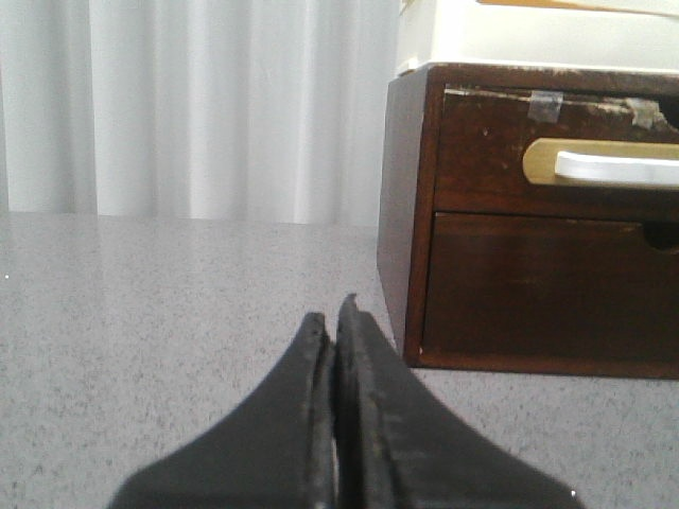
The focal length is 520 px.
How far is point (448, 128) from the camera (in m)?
0.342
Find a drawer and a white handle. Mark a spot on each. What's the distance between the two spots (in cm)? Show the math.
Drawer: at (532, 294), depth ≈ 36.6 cm
White handle: at (605, 170), depth ≈ 31.3 cm
Offset across the image ≈ 8.4 cm
Depth offset = 36.6 - 31.3 = 5.3 cm
Distance = sqrt(offset across the image^2 + depth offset^2) = sqrt(8.4^2 + 5.3^2) = 9.9 cm
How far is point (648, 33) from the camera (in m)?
0.334
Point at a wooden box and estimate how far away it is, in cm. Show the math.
Location: (520, 267)
Opposite edges: (525, 371), (538, 68)
Apparent size = sqrt((538 - 525)^2 + (371 - 68)^2) = 303 px
Physical size ≈ 21.0 cm
Depth = focal length * physical size / apparent size = 520 * 21.0 / 303 = 36.0 cm
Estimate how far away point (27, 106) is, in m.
0.757
